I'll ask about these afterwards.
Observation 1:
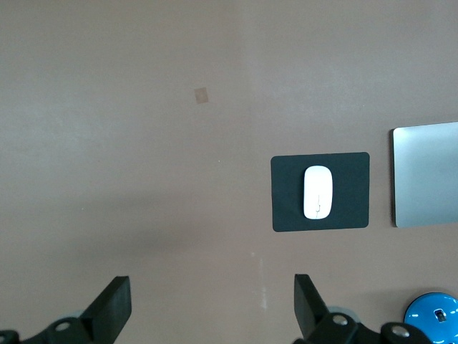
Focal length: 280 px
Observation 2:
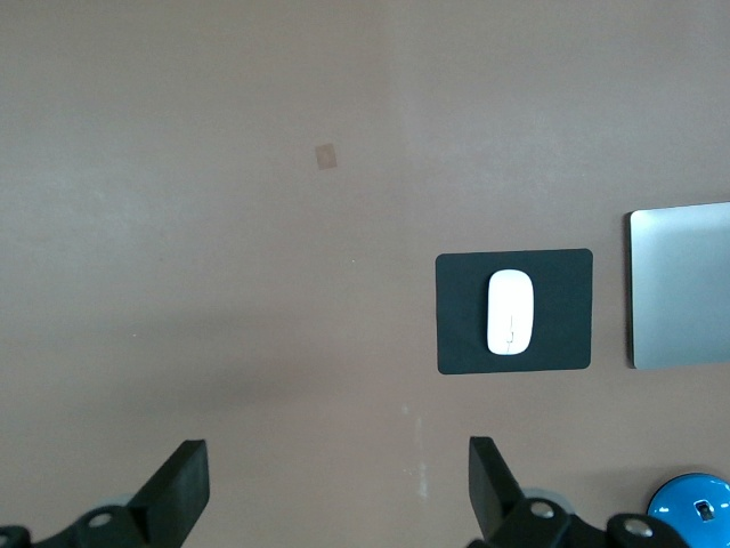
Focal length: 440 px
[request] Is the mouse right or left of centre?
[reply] right
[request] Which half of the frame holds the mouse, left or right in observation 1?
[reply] right
